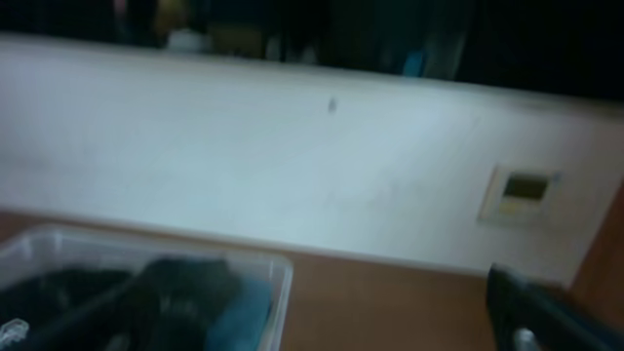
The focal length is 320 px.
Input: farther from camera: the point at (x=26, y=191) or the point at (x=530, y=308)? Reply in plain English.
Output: Between the point at (x=26, y=191) and the point at (x=530, y=308), the greater distance from the camera belongs to the point at (x=26, y=191).
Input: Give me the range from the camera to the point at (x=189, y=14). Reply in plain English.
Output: The point at (x=189, y=14) has a depth from the camera of 58.6 cm.
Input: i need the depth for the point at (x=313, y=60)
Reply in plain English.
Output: The point at (x=313, y=60) appears at a camera distance of 59.3 cm.
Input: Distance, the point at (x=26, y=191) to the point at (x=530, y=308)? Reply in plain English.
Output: The point at (x=26, y=191) and the point at (x=530, y=308) are 98.9 cm apart.
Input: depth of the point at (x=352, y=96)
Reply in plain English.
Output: The camera's distance to the point at (x=352, y=96) comes out to 60.6 cm.
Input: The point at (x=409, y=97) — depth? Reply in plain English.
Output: Along the camera's viewing axis, the point at (x=409, y=97) is 59.5 cm out.
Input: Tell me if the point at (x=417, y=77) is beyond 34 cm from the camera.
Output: yep
